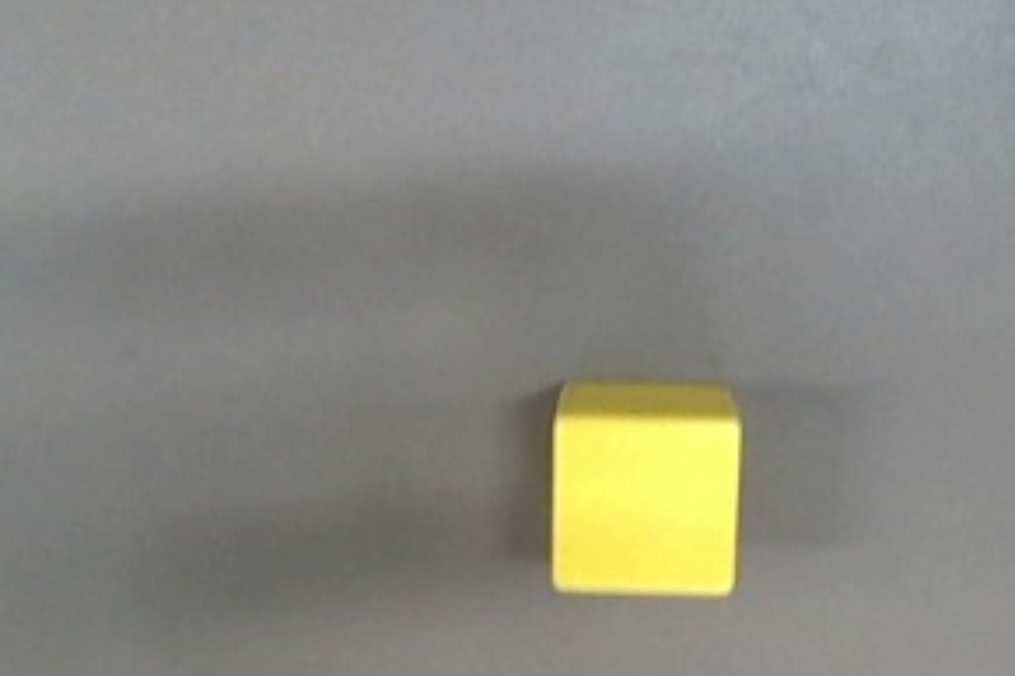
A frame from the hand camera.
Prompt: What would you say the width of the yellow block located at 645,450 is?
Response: 1.9 inches

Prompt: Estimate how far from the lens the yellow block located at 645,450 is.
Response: 14.4 inches

